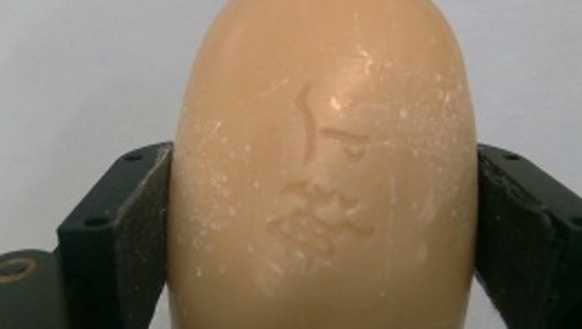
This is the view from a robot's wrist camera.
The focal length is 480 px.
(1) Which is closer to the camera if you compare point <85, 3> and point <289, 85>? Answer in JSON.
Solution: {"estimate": "point <289, 85>"}
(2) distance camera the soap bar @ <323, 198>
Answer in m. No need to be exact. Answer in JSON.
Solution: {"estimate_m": 0.08}
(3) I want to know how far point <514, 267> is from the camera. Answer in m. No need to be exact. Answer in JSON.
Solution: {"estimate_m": 0.08}
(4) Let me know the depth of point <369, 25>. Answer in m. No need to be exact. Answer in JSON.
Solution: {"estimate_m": 0.09}
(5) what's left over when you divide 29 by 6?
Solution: a remainder of 5
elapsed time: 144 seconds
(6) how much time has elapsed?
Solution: 144 seconds
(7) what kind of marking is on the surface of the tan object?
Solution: it has shallow, worn engraved lines that are hard to read.
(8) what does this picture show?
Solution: a smooth, peach-tan rounded object that looks like a bar of soap sits between two dark gripper fingers on a pale background.
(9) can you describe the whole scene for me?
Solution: a tan, rounded object with worn engraved marks fills the middle of the view, running off the bottom edge. a dark gripper finger is on each side of it. the background is a plain, pale grey surface.
